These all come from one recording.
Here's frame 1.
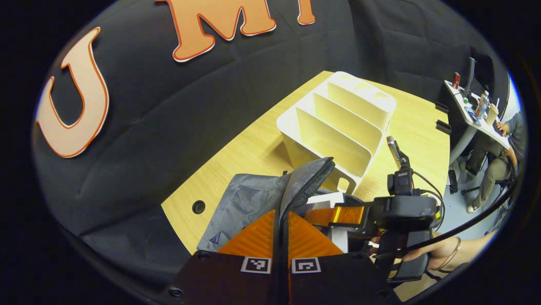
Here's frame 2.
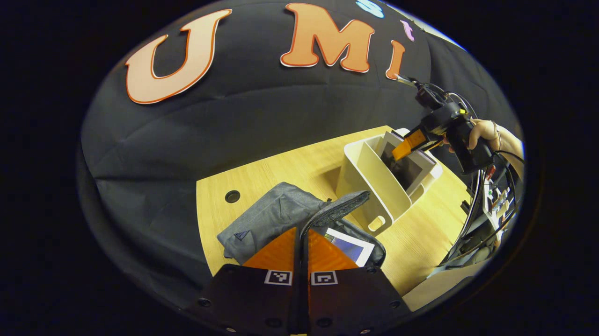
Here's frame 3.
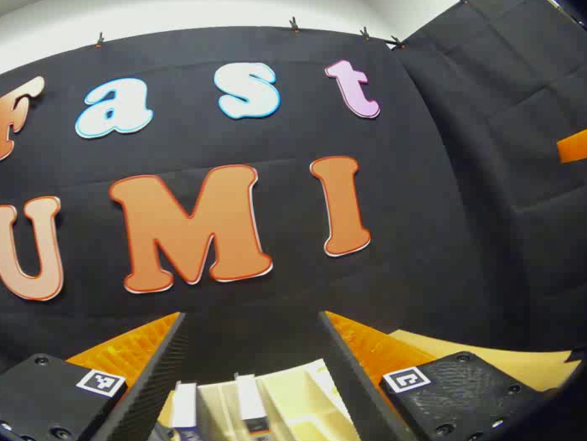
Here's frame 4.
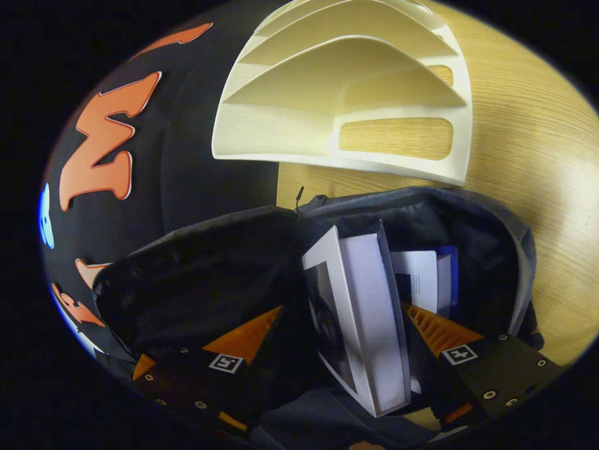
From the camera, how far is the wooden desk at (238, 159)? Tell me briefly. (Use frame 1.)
59.1 cm, roughly.
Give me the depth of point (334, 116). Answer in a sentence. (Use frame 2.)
It's roughly 58.1 cm from the lens.
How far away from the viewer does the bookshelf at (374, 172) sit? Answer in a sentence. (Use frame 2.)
I'd say 41.3 cm.
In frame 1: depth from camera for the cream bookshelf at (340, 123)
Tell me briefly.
Maybe 47.1 cm.
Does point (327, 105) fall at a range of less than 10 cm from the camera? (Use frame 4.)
no
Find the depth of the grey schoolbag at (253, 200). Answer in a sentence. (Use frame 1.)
That's 43.4 cm.
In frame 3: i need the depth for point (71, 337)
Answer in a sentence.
The camera is 48.6 cm from point (71, 337).
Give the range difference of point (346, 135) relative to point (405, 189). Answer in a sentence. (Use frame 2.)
The gap is 39.6 cm.
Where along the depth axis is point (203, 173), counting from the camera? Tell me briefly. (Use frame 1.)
Maybe 58.4 cm.
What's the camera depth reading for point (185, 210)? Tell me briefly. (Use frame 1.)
About 49.9 cm.
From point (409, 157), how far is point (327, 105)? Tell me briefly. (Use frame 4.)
approx 13.9 cm
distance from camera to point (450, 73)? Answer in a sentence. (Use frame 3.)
It's about 84.3 cm away.
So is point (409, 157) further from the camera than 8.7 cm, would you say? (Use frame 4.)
yes
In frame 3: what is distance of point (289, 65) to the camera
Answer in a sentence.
The depth is 74.3 cm.
